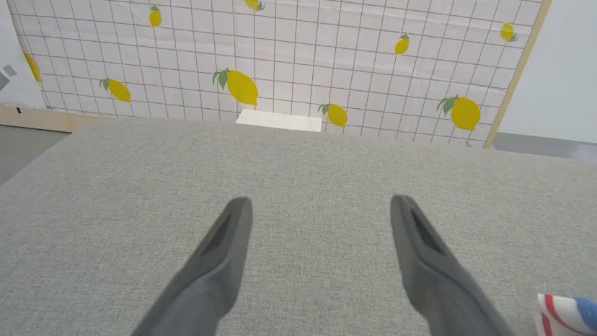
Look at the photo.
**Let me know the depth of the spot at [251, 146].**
The depth is 40.1 cm.

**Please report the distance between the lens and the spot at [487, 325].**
6.3 cm from the camera.

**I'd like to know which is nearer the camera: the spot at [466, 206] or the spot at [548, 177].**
the spot at [466, 206]

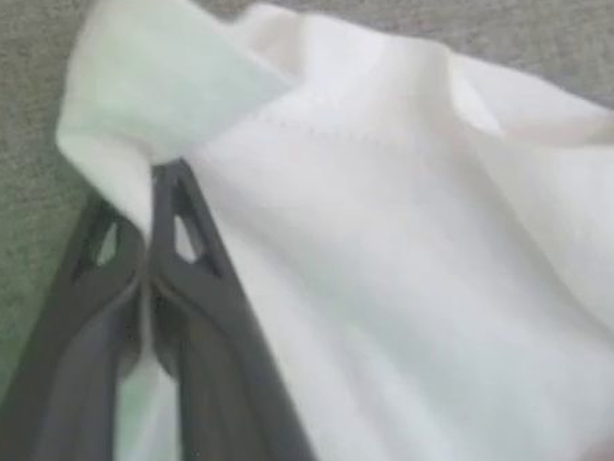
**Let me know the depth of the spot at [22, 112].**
The depth is 8.6 cm.

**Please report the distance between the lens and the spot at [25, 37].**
8.5 cm from the camera.

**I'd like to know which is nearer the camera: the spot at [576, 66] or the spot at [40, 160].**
the spot at [40, 160]

